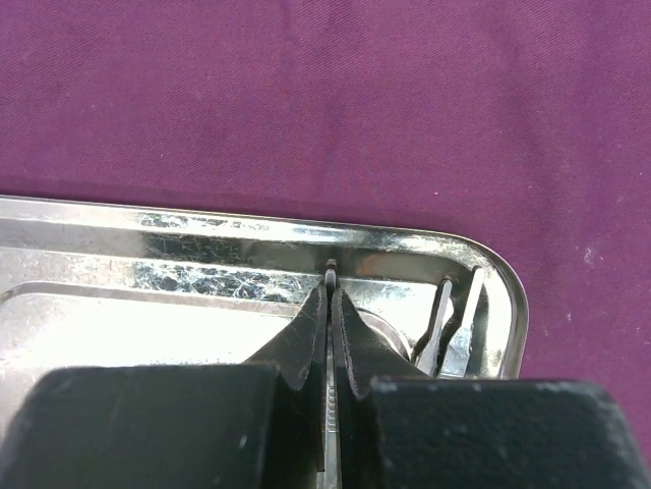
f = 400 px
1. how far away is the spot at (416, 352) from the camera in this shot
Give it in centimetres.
approx. 15.3 centimeters
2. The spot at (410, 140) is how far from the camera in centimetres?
approx. 13.6 centimeters
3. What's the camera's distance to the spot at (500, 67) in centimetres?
approx. 12.9 centimeters
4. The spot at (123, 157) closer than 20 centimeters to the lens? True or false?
true
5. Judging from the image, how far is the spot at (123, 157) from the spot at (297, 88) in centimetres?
approx. 6.6 centimeters
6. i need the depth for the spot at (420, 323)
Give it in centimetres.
approx. 15.0 centimeters
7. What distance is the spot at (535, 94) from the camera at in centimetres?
approx. 13.1 centimeters
